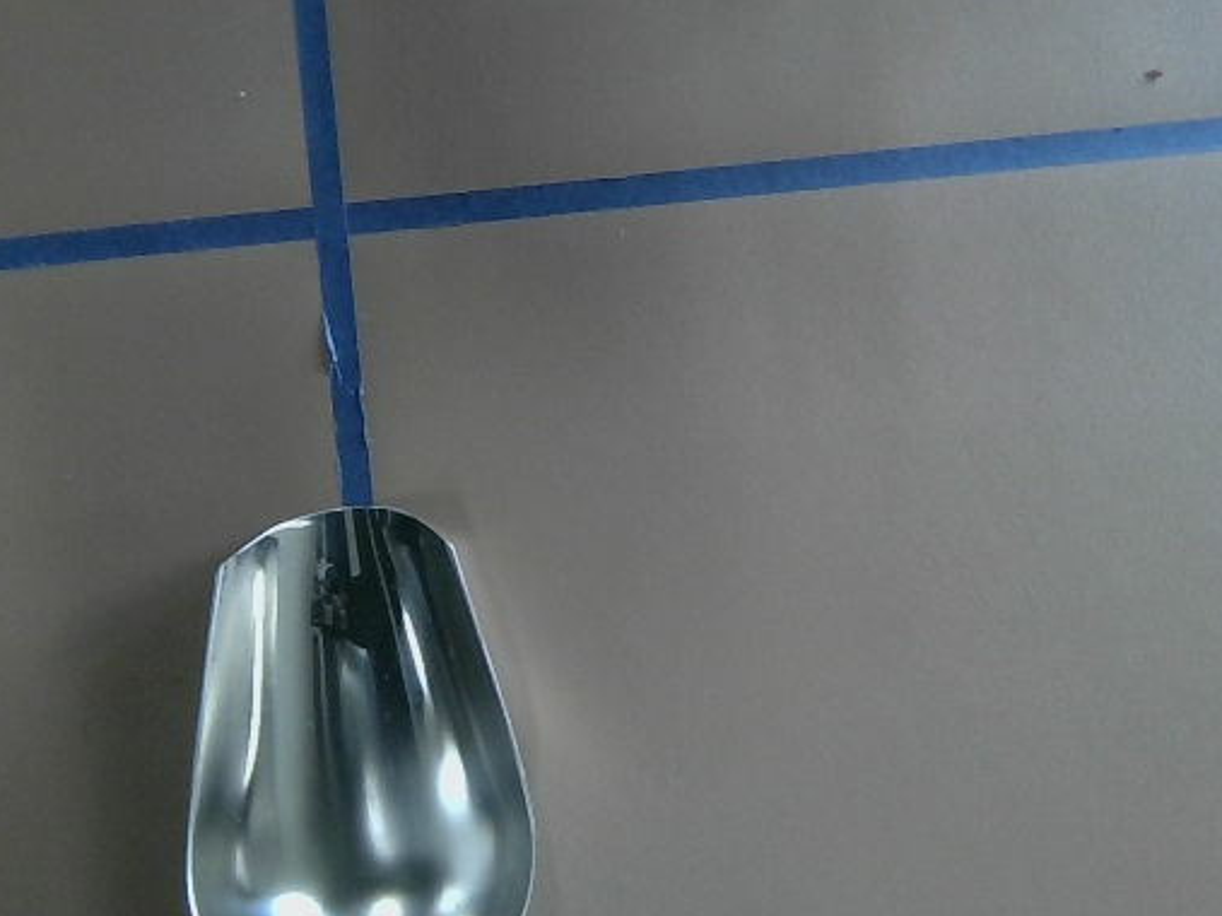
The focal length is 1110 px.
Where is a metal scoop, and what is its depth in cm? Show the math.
Pixel: (360, 830)
Opposite edges: (194, 779), (521, 779)
Size in the image = 521 − 194 = 327 px
Actual size ≈ 9.4 cm
Depth = focal length × actual size / size in the image = 1110 × 9.4 / 327 = 31.9 cm
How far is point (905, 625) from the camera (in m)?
0.351
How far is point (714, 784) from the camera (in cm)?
35.2
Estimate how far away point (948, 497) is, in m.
0.350
